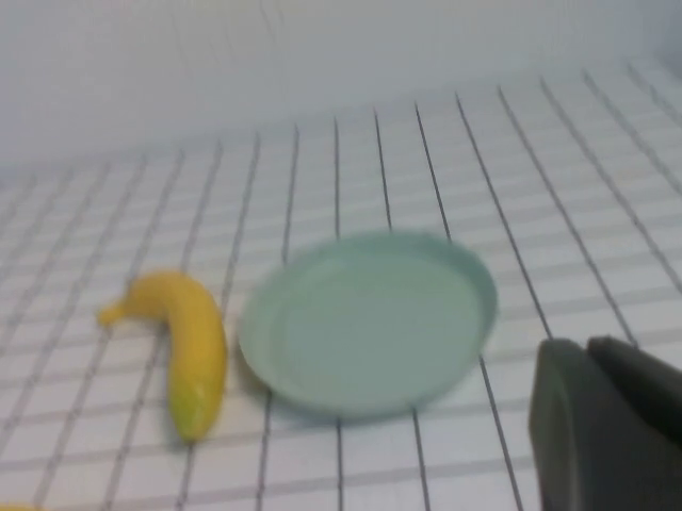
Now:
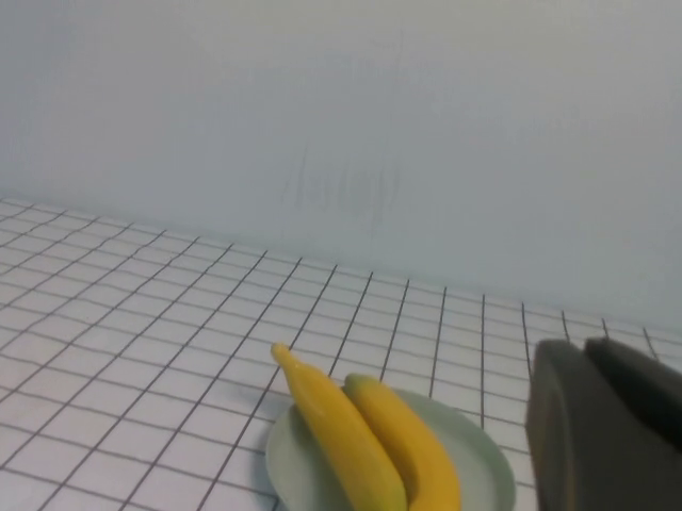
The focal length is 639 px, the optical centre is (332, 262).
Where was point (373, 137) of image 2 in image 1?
out of view
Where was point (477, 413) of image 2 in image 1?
[441, 224]
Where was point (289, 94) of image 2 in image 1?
out of view
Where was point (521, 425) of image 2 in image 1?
[489, 221]
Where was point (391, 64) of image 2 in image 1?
out of view
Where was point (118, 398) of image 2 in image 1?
[80, 348]
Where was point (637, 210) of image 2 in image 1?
out of view
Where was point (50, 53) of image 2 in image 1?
out of view
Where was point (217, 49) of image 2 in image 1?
out of view
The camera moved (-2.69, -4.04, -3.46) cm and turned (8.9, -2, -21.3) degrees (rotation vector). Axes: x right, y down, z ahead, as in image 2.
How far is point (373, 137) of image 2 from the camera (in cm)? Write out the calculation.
Match in image 1: out of view, so can't triangulate
Depth ≈ 70.2 cm
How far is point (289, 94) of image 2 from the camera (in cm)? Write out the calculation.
Match in image 1: out of view, so can't triangulate
Depth ≈ 70.5 cm
